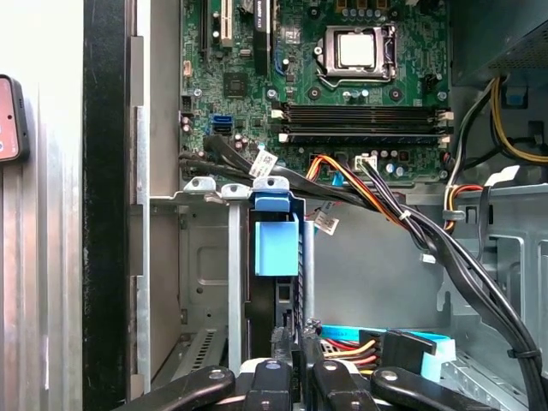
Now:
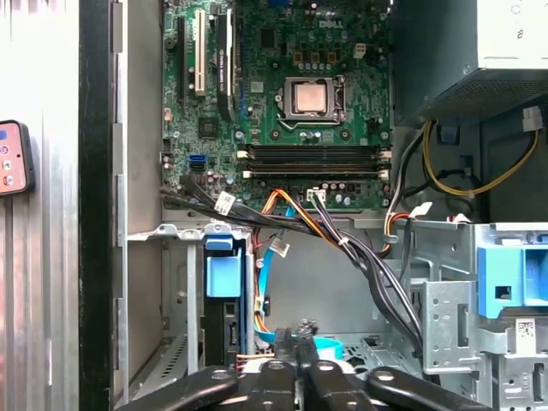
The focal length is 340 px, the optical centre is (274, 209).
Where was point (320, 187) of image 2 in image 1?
[370, 153]
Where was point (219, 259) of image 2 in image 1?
[271, 224]
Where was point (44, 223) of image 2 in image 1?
[41, 199]
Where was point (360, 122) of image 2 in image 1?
[414, 80]
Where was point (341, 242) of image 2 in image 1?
[403, 216]
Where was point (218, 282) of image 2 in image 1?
[270, 256]
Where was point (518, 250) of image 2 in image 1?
out of view
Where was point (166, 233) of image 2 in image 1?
[202, 189]
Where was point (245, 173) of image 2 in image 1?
[281, 136]
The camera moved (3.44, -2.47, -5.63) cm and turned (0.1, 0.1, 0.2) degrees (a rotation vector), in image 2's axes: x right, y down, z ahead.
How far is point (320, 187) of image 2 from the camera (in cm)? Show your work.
Same point in image 1: (370, 153)
Lens distortion: small
With the camera's turn undone = (370, 153) rotated by (-0.1, -0.1, -0.2) degrees = (369, 153)
Disparity in x = 369 - 320 = 49 px
Pixels from centre = 369 - 274 = 95 px
Depth = (focal length × move right - pixels from centre × move ahead) / disparity = (340 × 3.44 - 95 × (-5.63)) / 49 = (1169.6 - (-534.85)) / 49 = 1704.45 / 49 = 34.8 cm
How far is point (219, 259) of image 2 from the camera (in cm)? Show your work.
Same point in image 1: (271, 224)
Lens distortion: small
With the camera's turn undone = (271, 224) rotated by (-0.1, -0.1, -0.2) degrees = (270, 225)
Disparity in x = 270 - 219 = 51 px
Pixels from centre = 270 - 274 = -4 px
Depth = (focal length × move right - pixels from centre × move ahead) / disparity = (340 × 3.44 - (-4) × (-5.63)) / 51 = (1169.6 - 22.52) / 51 = 1147.08 / 51 = 22.5 cm
